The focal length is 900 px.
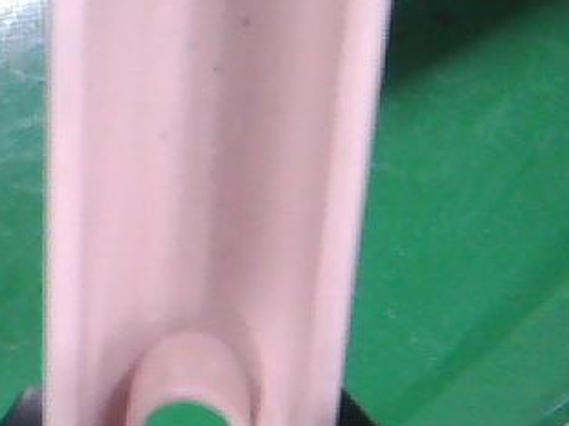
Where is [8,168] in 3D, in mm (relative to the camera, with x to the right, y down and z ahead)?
(-57, -9, 183)

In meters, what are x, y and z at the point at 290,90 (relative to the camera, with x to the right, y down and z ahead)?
(0.001, -0.014, 0.103)

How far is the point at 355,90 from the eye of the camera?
99 mm

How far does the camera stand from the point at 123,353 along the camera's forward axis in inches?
4.08

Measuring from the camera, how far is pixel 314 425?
3.97 inches

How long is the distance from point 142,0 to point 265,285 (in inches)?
1.40

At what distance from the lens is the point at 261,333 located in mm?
108

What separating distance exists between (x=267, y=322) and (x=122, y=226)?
0.068ft

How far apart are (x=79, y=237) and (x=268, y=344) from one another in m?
0.03

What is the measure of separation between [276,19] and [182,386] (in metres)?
0.04

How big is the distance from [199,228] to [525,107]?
0.10 m

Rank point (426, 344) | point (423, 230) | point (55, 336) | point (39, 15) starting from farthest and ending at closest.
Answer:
point (426, 344)
point (423, 230)
point (39, 15)
point (55, 336)

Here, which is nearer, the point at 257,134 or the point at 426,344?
the point at 257,134

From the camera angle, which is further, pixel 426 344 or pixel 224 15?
pixel 426 344

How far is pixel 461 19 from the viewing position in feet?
0.55

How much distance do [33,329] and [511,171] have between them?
112 mm

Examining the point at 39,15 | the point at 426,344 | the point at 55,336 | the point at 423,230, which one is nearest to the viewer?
the point at 55,336

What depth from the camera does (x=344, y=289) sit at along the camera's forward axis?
0.10 metres

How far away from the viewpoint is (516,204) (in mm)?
193

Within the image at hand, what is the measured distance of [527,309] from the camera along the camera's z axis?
211mm

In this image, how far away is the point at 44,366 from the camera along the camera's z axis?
0.22 meters

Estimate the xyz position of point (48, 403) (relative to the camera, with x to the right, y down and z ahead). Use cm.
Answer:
(-2.6, 2.1, 9.8)

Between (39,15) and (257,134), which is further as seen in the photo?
(39,15)
